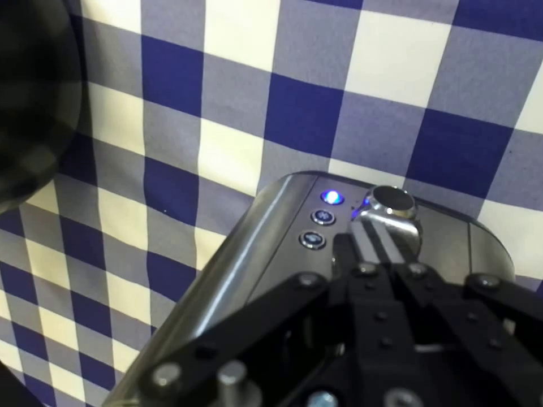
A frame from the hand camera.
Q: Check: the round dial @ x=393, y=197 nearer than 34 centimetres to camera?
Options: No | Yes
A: Yes
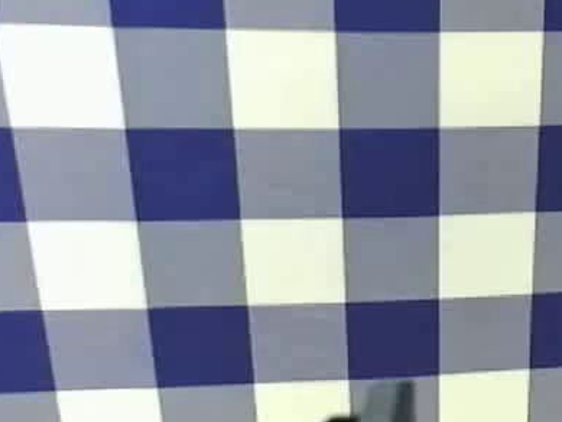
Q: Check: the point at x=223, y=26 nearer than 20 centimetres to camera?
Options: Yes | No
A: No
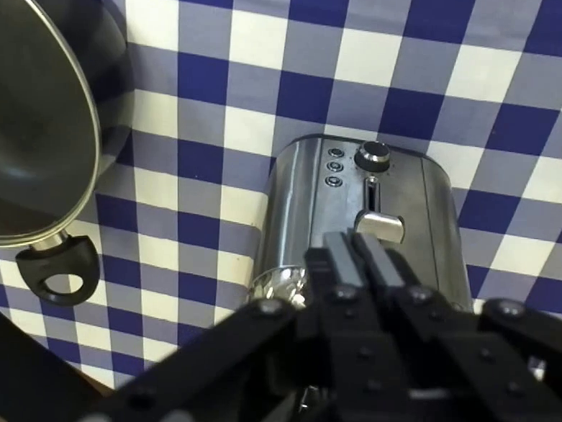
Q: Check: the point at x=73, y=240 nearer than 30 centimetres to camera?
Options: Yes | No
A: No
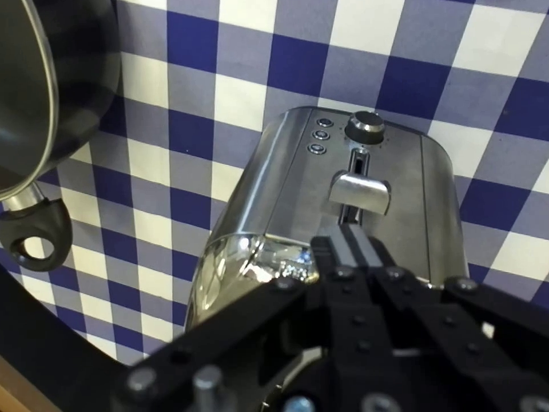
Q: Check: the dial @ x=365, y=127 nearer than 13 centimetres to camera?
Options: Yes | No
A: No
